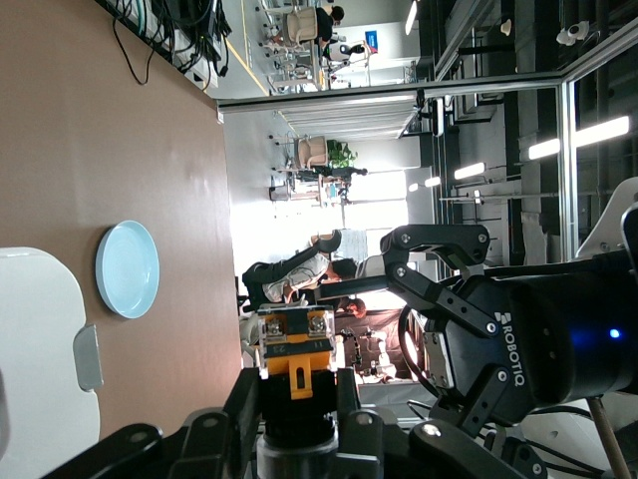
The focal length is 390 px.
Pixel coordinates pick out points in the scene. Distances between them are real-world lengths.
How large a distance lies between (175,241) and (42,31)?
0.509 metres

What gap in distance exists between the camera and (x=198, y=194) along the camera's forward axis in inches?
45.03

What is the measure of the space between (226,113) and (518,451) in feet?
4.464

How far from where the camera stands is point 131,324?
0.749 m

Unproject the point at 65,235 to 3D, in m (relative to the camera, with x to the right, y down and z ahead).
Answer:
(-0.398, -0.014, 0.593)

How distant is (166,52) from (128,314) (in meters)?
0.701

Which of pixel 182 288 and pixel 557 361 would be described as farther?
pixel 182 288

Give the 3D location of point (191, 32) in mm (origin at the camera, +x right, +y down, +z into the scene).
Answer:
(-371, -601, 1089)

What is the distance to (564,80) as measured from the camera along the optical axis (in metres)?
1.210

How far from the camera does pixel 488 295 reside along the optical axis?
189 mm

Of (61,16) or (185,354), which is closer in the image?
(61,16)

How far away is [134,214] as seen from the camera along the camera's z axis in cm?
78.7

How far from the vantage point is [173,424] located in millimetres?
892

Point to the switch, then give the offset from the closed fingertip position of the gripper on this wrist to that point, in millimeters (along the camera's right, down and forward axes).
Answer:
[293, 348], offset (-2, -19, -5)

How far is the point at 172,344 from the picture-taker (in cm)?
91.7

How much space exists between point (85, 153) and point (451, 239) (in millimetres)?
673

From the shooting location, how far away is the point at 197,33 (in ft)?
3.623

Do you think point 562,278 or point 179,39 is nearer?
point 562,278
